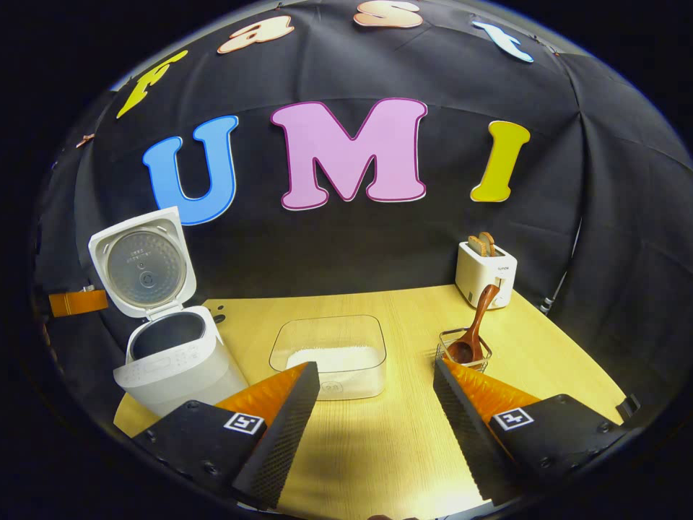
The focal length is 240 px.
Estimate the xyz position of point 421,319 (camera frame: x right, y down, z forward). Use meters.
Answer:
(0.205, 0.186, 0.590)

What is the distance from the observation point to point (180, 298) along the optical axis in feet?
1.334

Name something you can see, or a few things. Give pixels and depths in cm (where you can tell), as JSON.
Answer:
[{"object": "clear rice container", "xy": [329, 354]}, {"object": "white toaster", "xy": [484, 274], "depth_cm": 53.6}, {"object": "wooden spoon", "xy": [478, 325], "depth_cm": 36.7}, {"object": "cooker", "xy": [175, 360]}, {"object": "wooden table", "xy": [373, 434], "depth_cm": 28.2}, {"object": "wire chopstick holder", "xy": [442, 347]}]

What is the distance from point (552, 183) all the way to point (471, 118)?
40.9 centimetres

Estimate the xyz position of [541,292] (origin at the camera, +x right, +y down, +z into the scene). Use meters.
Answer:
(0.796, 0.145, 0.692)

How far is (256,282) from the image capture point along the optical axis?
71.4cm

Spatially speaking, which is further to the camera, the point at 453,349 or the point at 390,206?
the point at 390,206

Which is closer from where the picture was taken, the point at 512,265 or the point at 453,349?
the point at 453,349

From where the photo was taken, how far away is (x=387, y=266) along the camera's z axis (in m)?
0.702

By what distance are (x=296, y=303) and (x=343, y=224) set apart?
0.329m

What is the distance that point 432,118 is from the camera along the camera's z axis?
444 mm

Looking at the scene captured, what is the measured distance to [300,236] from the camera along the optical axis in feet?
2.048

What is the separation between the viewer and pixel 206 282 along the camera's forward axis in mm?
694

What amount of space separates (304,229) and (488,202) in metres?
0.549

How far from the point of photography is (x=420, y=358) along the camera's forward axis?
0.452 m

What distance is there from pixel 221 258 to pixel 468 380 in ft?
2.354

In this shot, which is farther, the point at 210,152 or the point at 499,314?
the point at 499,314

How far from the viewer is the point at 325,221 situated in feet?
1.977
